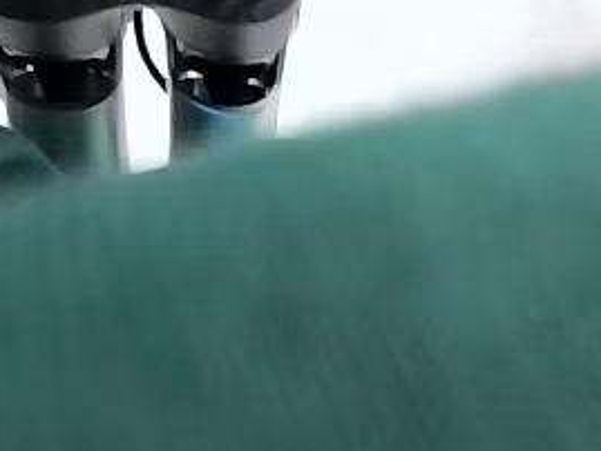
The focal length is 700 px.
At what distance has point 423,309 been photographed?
8.4 centimetres

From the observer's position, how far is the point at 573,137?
0.313ft

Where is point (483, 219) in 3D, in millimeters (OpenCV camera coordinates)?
(24, -1, 90)

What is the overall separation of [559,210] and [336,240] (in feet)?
0.095

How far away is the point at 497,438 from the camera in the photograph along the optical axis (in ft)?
0.246

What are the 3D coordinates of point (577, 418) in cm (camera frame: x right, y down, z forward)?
(3.1, 2.2, 7.5)

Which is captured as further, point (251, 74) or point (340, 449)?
point (251, 74)

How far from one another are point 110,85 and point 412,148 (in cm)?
5.1

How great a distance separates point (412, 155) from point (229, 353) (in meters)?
0.037

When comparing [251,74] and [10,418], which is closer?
[10,418]

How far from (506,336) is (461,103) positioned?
1.39 inches

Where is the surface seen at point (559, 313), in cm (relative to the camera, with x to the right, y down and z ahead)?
(3.1, 1.1, 8.2)

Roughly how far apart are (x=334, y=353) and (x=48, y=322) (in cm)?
3.4

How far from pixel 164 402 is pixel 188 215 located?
0.085ft

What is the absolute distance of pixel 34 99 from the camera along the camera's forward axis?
0.400 feet

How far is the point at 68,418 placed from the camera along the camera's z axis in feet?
0.254

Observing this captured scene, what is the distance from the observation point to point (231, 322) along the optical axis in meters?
0.084

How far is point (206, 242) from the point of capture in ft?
0.298

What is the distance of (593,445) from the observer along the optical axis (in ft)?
0.242

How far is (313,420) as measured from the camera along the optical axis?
7.7cm
